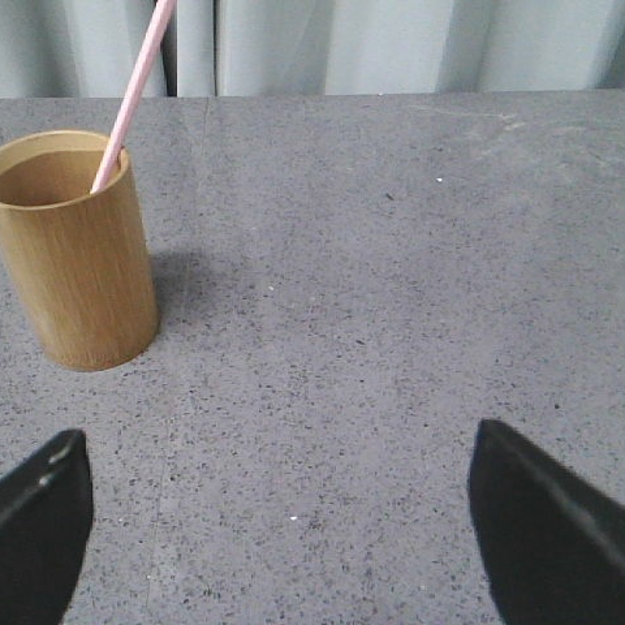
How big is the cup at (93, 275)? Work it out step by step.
Real size ≈ 14.6 cm
Edge pixels: (35, 134), (128, 359)
Size in pixels = √((128 − 35)² + (359 − 134)²) = 243 px
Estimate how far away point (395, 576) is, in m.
0.316
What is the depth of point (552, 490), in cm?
8.9
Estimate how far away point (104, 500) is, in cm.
34.6
